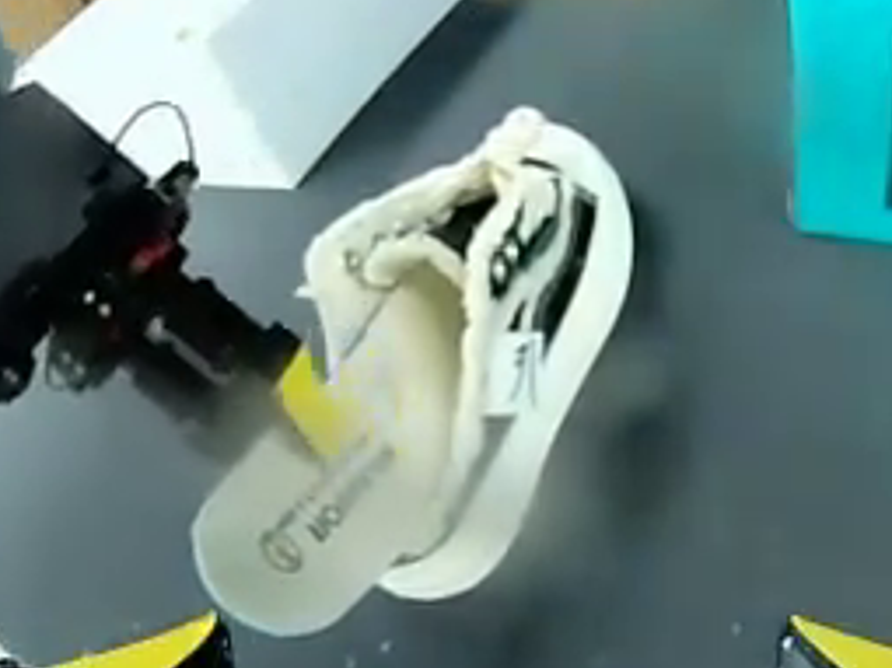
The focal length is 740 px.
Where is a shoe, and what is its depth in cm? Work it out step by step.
Pixel: (473, 288)
Edge pixels: (322, 335), (550, 441)
Size in the image = sqrt((550 - 322)^2 + (441 - 335)^2) = 251 px
Actual size: about 10.8 cm
Depth = focal length * actual size / size in the image = 740 * 10.8 / 251 = 31.8 cm
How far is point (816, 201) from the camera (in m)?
0.348
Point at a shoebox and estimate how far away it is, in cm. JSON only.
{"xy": [271, 19], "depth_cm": 46.3}
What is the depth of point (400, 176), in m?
0.497
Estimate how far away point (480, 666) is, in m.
0.286
